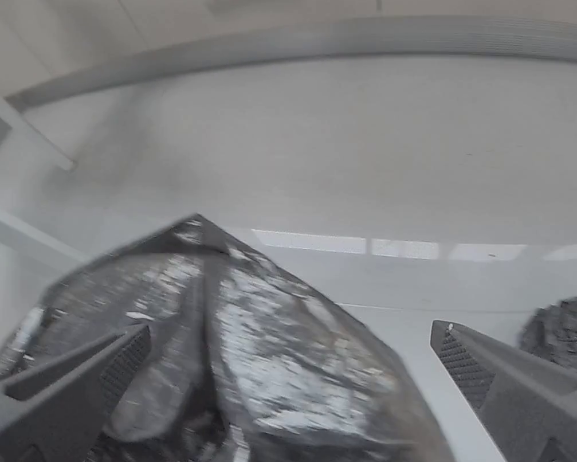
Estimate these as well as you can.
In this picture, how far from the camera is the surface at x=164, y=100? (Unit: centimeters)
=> 59.6cm.
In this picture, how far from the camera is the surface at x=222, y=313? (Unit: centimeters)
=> 10.5cm.
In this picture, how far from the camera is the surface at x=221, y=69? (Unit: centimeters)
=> 59.1cm.
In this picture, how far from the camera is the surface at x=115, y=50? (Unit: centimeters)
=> 51.7cm.
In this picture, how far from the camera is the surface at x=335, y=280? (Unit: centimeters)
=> 35.8cm.
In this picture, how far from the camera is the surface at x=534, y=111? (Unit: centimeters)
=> 36.8cm.
